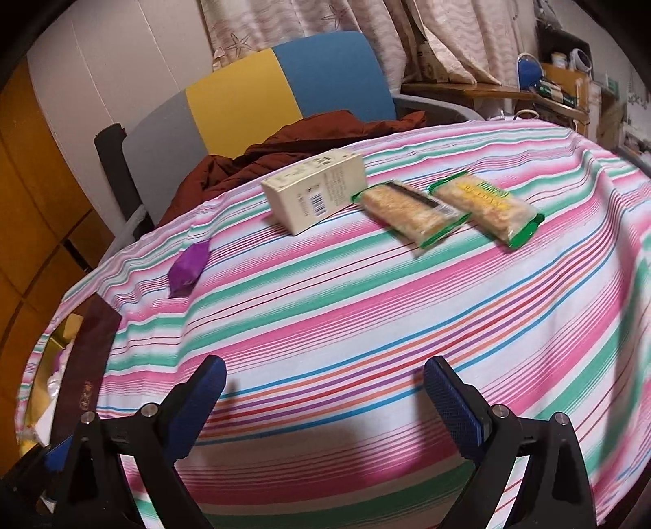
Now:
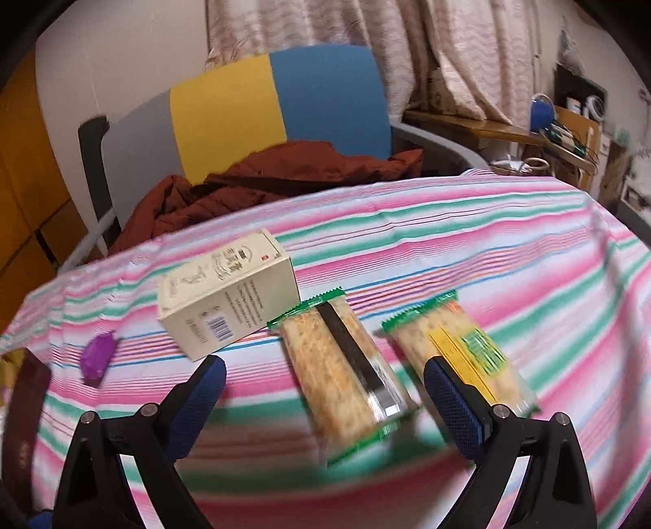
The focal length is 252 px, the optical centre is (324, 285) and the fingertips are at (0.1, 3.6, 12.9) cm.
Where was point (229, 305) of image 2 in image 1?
[325, 184]
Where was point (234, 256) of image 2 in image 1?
[321, 160]
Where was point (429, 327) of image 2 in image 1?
[456, 183]
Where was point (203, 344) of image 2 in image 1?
[305, 217]
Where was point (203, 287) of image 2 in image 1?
[306, 173]
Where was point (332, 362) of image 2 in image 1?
[405, 200]
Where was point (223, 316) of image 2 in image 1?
[320, 194]
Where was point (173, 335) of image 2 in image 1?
[282, 214]
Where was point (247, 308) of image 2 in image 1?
[336, 189]
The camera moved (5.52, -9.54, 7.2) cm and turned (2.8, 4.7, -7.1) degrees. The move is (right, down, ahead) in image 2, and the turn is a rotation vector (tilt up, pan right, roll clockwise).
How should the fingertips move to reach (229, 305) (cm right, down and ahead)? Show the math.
Same point in image 1: (325, 184)
Lens distortion: too large to triangulate
Depth ≈ 15.2 cm
Right of the camera ≈ -6.0 cm
Down from the camera ≈ 1.3 cm
From the fingertips = (right, down, depth) − fingertips = (-6.0, 1.3, 15.2) − (0.1, 3.6, 12.9) = (-6.1, -2.3, 2.3) cm
Is that point where the fingertips would close? no
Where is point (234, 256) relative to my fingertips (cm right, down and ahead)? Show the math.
Same point in image 1: (321, 160)
Lens distortion: too large to triangulate
Depth ≈ 16.5 cm
Right of the camera ≈ -6.2 cm
Down from the camera ≈ -2.0 cm
From the fingertips = (right, down, depth) − fingertips = (-6.2, -2.0, 16.5) − (0.1, 3.6, 12.9) = (-6.3, -5.6, 3.6) cm
Is that point where the fingertips would close? no
